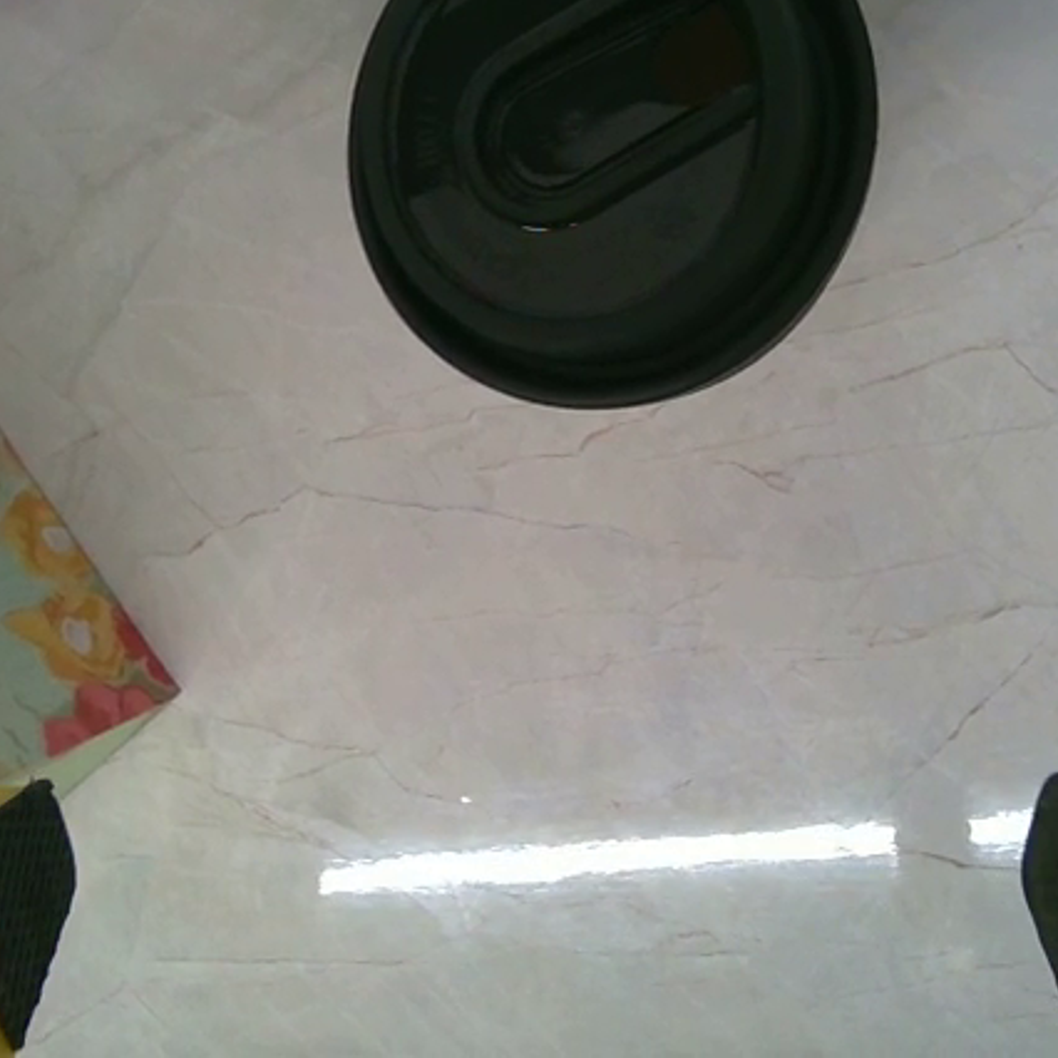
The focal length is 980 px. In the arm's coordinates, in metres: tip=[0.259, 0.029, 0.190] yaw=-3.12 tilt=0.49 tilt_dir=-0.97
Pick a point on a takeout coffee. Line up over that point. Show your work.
Takeout coffee: at (612, 127)
Where the gripper would land: (730, 558)
Offset right in the picture ≈ -0.005 m
Offset up in the picture ≈ 0.083 m
Picture right, in the arm's axes = (cos(yaw), sin(yaw)) = (cos(-3.12), sin(-3.12)) = (-1.000, -0.022)
Picture up, in the arm's axes = (-sin(yaw), cos(yaw)) = (0.022, -1.000)
Move = offset right · picture right + offset up · picture up = -0.005 · (-1.000, -0.022) + 0.083 · (0.022, -1.000) = (0.007, -0.083) m
Goal = tip + move = (0.259, 0.029) + (0.007, -0.083) = (0.266, -0.054) m
Length of the move = √(0.007² + (-0.083)²) = 0.083 m
Lined up to begin with (within 0.02 m)? 0.083 ≥ 0.02, so no
